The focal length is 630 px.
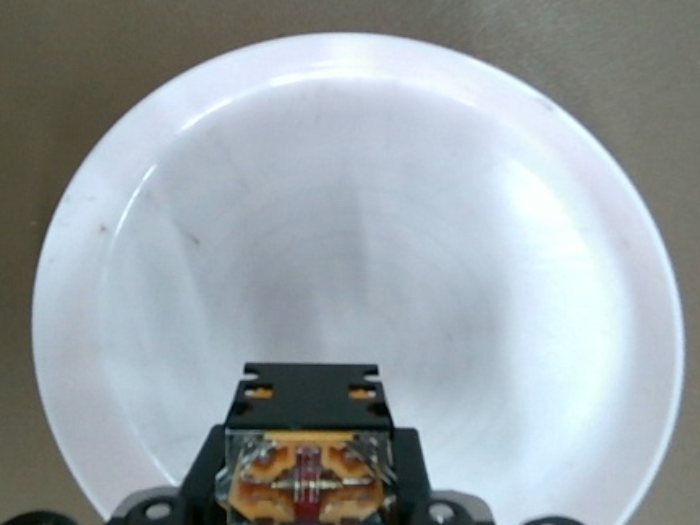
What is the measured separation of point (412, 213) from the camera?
18.1 centimetres

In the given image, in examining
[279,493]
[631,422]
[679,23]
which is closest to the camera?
[279,493]

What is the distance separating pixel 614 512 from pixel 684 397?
0.133 feet

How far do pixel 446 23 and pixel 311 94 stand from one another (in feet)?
0.136

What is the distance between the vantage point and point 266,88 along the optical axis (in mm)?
170

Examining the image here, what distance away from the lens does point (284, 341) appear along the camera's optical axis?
0.196 meters

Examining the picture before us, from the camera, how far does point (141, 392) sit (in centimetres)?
20.5

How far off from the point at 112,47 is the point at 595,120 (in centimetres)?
13.8

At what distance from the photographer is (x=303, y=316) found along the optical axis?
19.3 centimetres

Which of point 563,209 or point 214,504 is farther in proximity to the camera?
point 563,209

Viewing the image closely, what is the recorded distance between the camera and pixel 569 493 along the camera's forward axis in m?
0.194

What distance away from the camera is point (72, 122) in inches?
7.30

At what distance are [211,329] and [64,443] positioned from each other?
57mm

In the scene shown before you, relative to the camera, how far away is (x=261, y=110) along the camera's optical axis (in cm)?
17.4

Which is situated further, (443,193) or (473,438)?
(473,438)

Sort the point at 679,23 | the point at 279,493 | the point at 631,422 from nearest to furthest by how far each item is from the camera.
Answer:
1. the point at 279,493
2. the point at 679,23
3. the point at 631,422

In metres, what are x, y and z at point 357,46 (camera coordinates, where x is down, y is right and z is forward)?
(-0.056, 0.002, 0.159)

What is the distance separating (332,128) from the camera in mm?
175

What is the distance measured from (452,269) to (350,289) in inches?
1.22

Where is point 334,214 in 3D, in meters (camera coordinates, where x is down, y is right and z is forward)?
(-0.014, -0.004, 0.183)

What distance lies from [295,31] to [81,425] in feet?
0.451

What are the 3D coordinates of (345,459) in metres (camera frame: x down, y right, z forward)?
(0.040, -0.001, 0.128)
